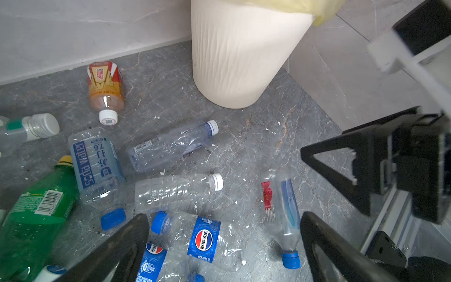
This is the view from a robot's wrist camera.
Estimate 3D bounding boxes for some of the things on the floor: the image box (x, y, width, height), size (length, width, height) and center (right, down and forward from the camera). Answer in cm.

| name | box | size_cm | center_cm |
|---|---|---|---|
| clear plastic bottle | [87, 61, 37, 64] | [12.8, 5.9, 5.8] | [-25.2, -8.9, 34.0] |

